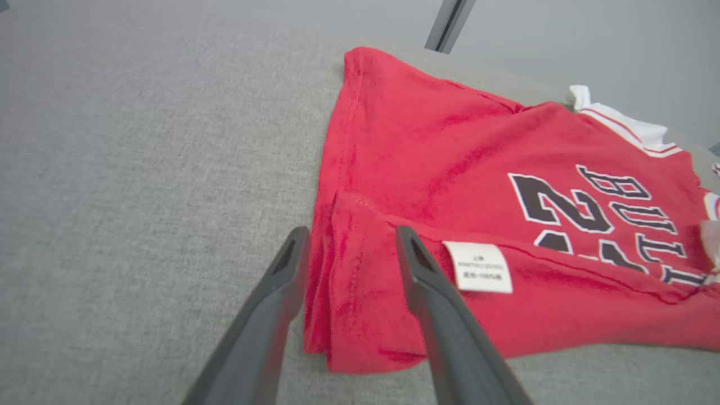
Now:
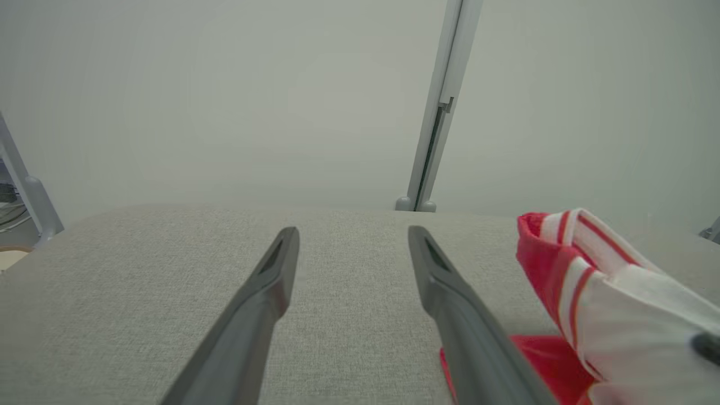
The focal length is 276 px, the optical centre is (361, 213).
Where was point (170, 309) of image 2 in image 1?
[171, 68]
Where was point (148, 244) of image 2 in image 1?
[136, 15]
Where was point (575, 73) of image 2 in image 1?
out of view
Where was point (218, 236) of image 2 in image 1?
[217, 20]
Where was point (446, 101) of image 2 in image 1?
out of view
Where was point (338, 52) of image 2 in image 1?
out of view
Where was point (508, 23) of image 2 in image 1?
out of view
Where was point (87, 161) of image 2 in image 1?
out of view
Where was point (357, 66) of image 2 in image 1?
out of view
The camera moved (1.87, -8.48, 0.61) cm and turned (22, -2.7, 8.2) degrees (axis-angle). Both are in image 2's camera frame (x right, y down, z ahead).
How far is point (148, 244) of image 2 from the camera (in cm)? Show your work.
In image 1: (136, 15)
Lens distortion: too large to triangulate
Depth by eye ≈ 30.1 cm
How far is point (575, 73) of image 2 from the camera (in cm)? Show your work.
In image 1: out of view, so can't triangulate
Depth by eye ≈ 60.7 cm
